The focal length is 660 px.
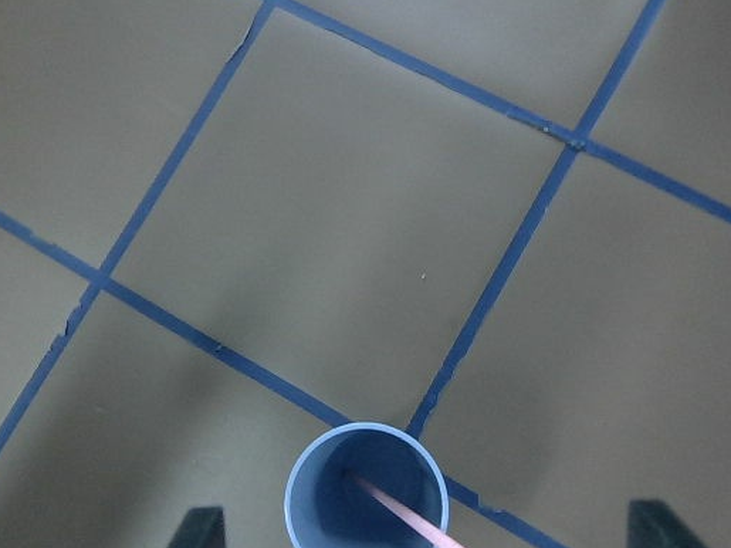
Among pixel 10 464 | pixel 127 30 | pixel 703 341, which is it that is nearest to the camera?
pixel 703 341

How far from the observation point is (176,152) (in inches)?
18.53

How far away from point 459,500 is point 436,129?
9.53 inches

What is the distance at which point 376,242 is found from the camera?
441 millimetres

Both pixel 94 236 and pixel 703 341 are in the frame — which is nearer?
pixel 703 341

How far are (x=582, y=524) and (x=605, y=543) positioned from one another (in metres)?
0.016

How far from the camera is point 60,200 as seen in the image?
47.5 centimetres

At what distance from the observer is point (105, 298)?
0.457 metres

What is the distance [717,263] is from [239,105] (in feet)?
1.102

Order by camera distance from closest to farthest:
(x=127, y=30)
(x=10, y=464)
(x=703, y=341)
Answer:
1. (x=703, y=341)
2. (x=10, y=464)
3. (x=127, y=30)

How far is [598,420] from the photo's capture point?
404 millimetres

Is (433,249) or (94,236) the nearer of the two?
(433,249)

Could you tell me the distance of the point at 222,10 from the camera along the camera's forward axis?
0.487 metres

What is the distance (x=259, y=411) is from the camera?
0.430 meters

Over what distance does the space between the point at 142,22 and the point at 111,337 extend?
0.767 ft

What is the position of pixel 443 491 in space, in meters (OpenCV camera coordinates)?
(0.037, 0.103, 0.312)

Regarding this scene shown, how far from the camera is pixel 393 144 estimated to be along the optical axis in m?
0.452

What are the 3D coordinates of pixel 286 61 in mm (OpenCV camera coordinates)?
(-57, -151, 473)

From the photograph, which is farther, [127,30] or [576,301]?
[127,30]

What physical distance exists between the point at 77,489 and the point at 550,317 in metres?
0.328

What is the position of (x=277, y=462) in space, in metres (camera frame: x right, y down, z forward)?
(-0.056, 0.121, 0.423)

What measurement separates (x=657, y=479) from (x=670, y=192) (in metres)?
0.179

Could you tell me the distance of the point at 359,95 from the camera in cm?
46.1
